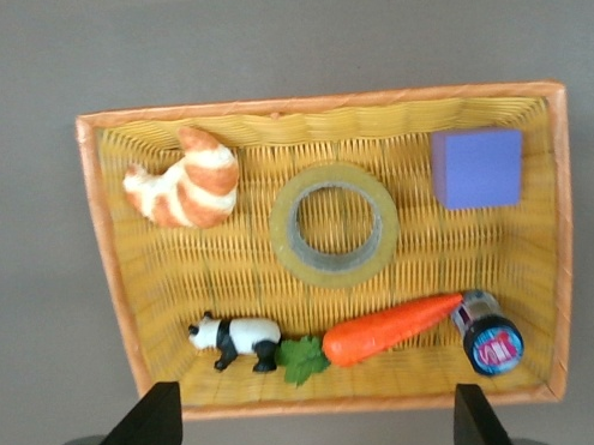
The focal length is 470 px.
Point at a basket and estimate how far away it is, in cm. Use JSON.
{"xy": [168, 275], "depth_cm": 45.9}
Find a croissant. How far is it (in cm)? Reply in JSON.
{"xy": [195, 194], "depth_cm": 39.6}
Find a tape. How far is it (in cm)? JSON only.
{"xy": [321, 269], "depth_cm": 41.7}
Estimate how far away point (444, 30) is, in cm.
41.4
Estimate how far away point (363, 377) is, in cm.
45.5
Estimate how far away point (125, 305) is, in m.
0.416
